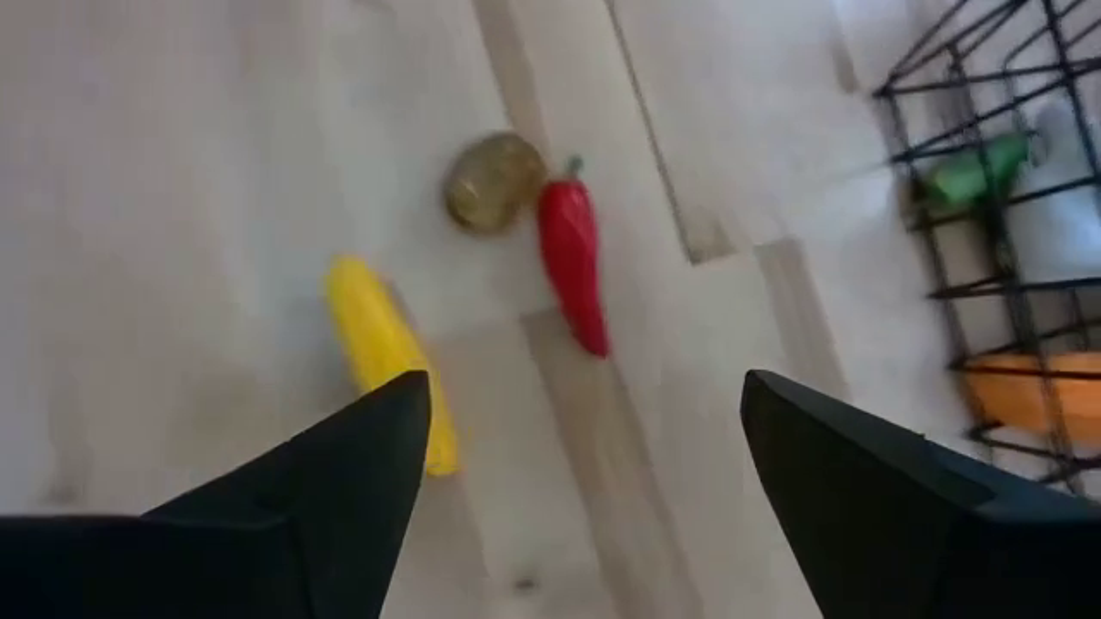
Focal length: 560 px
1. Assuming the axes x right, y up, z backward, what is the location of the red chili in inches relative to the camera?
(0.3, 0.5, -6.3)
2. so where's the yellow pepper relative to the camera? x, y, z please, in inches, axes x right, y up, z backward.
(-1.6, -0.6, -5.7)
